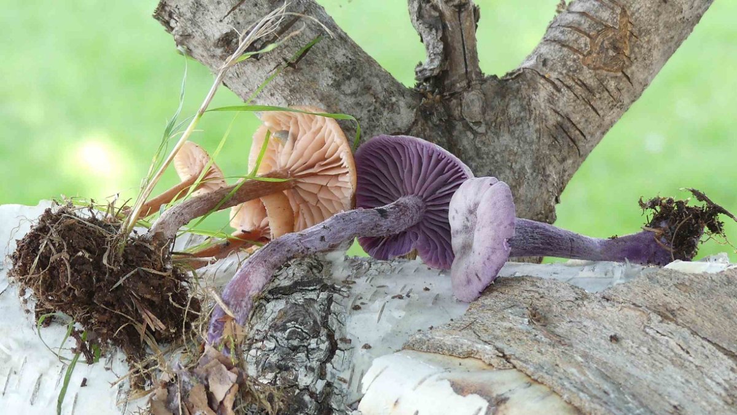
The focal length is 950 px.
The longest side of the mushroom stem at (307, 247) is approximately 6.8 cm.
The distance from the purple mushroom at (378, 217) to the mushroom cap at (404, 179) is 2.3 cm.
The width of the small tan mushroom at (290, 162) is 3.8 cm.
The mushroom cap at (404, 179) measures 4.3 cm across.
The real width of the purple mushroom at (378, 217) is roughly 3.4 cm.
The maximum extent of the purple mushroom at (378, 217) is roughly 9.2 cm.
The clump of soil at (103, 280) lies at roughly 24.9 cm from the camera.
